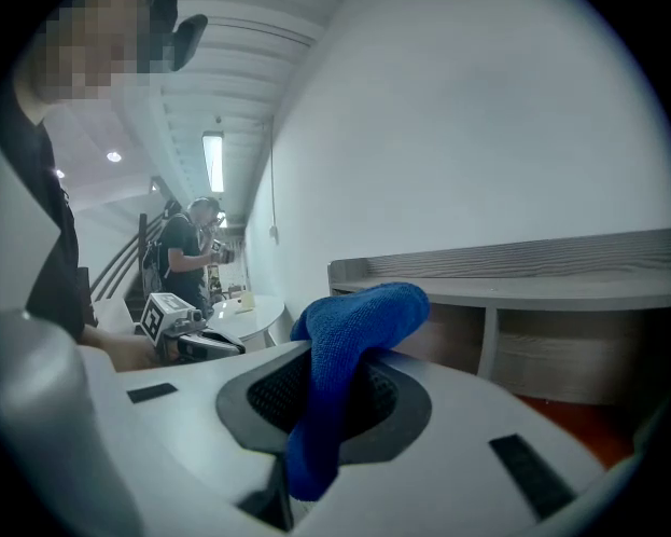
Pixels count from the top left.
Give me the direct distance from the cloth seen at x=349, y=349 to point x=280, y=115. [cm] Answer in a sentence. The cloth seen at x=349, y=349 and point x=280, y=115 are 171.9 centimetres apart.
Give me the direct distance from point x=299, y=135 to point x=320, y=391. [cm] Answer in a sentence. Point x=299, y=135 and point x=320, y=391 are 109.3 centimetres apart.
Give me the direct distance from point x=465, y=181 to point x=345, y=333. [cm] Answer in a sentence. Point x=465, y=181 and point x=345, y=333 are 33.8 centimetres apart.
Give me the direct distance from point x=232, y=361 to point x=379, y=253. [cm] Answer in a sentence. Point x=232, y=361 and point x=379, y=253 are 41.6 centimetres apart.
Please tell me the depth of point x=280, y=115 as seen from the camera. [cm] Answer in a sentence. Point x=280, y=115 has a depth from the camera of 103.3 centimetres.
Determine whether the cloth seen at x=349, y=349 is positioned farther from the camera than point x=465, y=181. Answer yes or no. no
